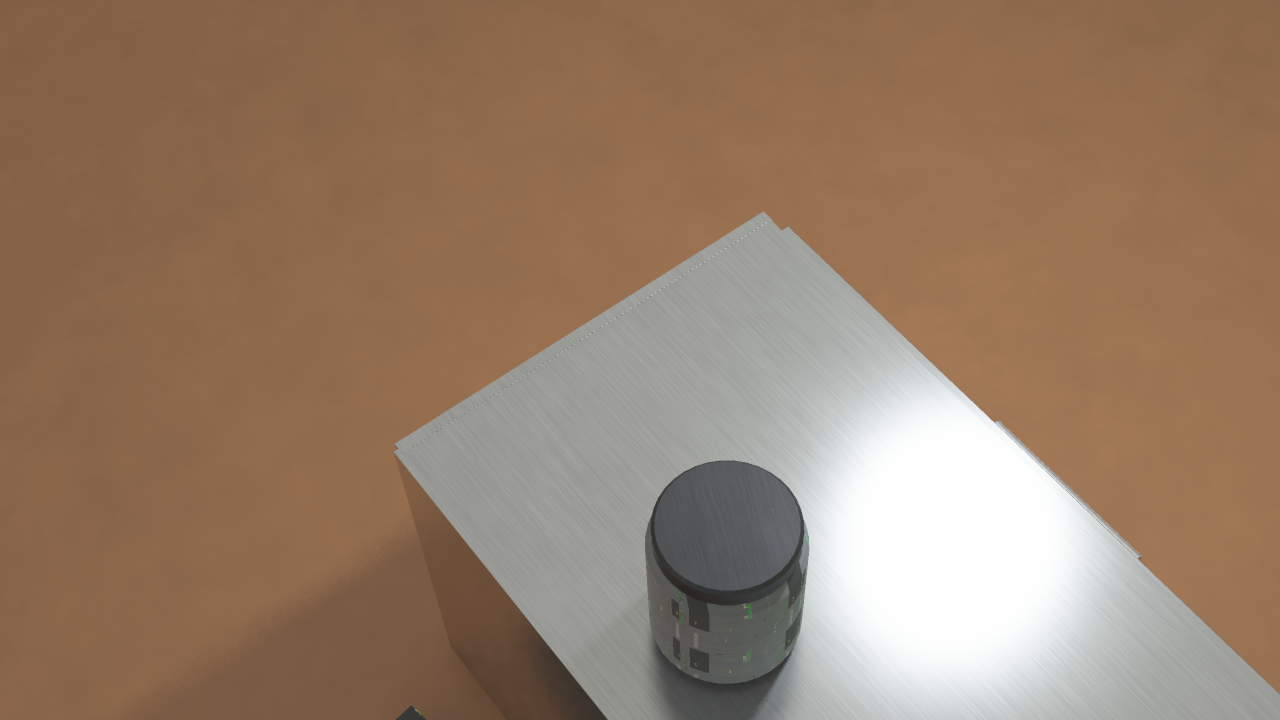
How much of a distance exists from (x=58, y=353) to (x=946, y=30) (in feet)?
2.809

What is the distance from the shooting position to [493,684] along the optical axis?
1218 millimetres

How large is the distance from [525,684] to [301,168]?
0.633 meters

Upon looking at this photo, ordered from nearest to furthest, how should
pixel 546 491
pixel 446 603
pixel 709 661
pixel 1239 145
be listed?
pixel 709 661
pixel 546 491
pixel 446 603
pixel 1239 145

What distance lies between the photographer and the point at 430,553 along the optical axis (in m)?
1.143

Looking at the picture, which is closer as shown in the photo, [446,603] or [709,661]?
[709,661]

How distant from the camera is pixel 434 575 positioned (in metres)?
1.177

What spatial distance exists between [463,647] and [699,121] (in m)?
0.570

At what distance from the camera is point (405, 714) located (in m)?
1.230

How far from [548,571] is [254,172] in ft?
2.264

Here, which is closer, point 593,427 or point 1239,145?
point 593,427

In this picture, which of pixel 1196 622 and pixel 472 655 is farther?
pixel 472 655

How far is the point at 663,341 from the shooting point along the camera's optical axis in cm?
109.6

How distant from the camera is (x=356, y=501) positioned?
1362mm

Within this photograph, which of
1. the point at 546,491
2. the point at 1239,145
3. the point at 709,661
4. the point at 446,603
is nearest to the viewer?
the point at 709,661

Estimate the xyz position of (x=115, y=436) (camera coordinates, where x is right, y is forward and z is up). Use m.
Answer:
(-0.427, 1.403, -0.062)

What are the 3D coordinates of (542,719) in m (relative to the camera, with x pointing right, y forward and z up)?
(-0.064, 1.128, -0.235)

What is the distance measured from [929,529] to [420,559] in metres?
0.468

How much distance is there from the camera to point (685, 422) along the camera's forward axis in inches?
41.77

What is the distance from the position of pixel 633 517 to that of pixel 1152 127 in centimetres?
76.6

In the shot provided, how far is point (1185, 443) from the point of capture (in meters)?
1.367

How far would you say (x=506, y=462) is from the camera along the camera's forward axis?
1049mm

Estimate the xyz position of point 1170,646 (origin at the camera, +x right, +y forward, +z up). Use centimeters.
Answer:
(29.8, 96.8, -16.1)
